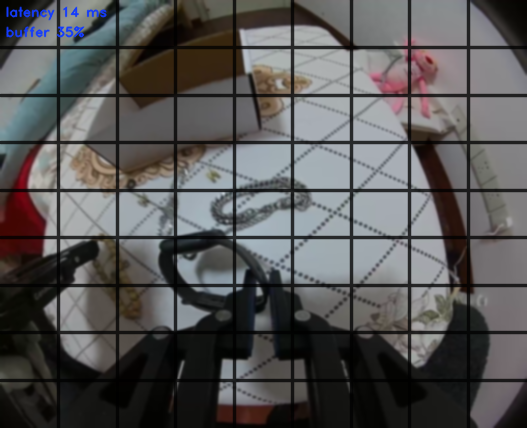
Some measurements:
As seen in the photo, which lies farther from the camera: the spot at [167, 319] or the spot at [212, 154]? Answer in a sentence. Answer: Given the spot at [167, 319] and the spot at [212, 154], the farther one from the lens is the spot at [212, 154].
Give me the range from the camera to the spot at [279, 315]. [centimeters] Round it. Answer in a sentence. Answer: Seen from the camera, the spot at [279, 315] lies at a depth of 8 cm.
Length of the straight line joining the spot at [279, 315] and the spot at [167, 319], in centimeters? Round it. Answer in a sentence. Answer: The real-world distance between the spot at [279, 315] and the spot at [167, 319] is approximately 12 cm.
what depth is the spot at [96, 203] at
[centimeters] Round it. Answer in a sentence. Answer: The photo places the spot at [96, 203] at a depth of 19 cm.
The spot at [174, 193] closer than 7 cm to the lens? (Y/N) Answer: N.
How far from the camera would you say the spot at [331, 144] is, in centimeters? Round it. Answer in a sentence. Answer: From the viewpoint of this photo, the spot at [331, 144] is 17 cm away.
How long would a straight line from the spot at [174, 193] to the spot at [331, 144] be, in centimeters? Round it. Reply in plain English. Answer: Straight-line distance, the spot at [174, 193] to the spot at [331, 144]: 16 cm.
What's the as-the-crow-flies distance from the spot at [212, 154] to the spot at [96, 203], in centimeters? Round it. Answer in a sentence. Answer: The actual distance between the spot at [212, 154] and the spot at [96, 203] is close to 17 cm.
